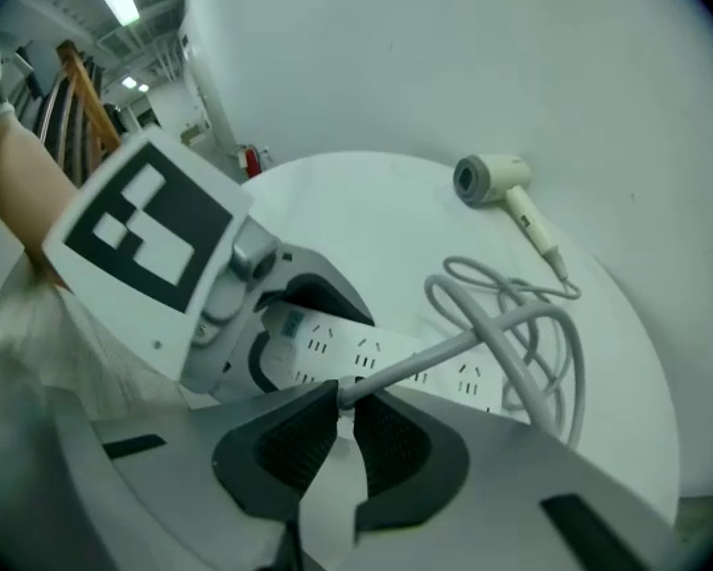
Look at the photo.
camera to the spot at pixel column 404, row 353 distance pls
Answer: Approx. 6.4 inches.
For this image, determine the depth of the white hair dryer at column 494, row 181.
Answer: Approx. 9.2 inches.
What's the front-to-back distance from the spot at pixel column 474, row 268 to the spot at pixel column 341, row 209, relative to the camera?
Answer: Approx. 2.6 inches.
which is deeper the spot at pixel column 512, row 150 or the spot at pixel column 346, row 148
Answer: The spot at pixel column 346, row 148.
How far are the white hair dryer at column 494, row 181 and the spot at pixel column 404, row 353 from each other?
Answer: Approx. 10.5 inches.
